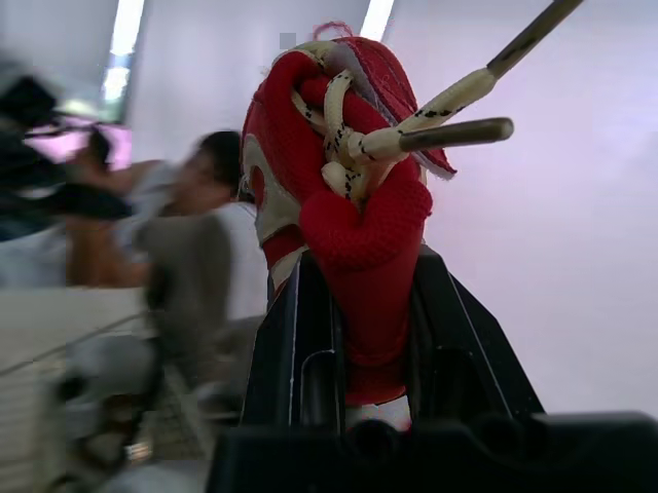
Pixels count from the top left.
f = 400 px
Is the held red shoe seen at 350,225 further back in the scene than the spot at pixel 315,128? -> Nope.
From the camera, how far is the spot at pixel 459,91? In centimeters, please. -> 6.2cm.
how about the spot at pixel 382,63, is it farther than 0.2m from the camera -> Nope.
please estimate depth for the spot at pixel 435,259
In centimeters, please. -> 7.8cm.
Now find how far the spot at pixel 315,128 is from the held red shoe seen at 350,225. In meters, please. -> 0.030m.
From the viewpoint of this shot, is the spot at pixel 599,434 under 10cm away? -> Yep.
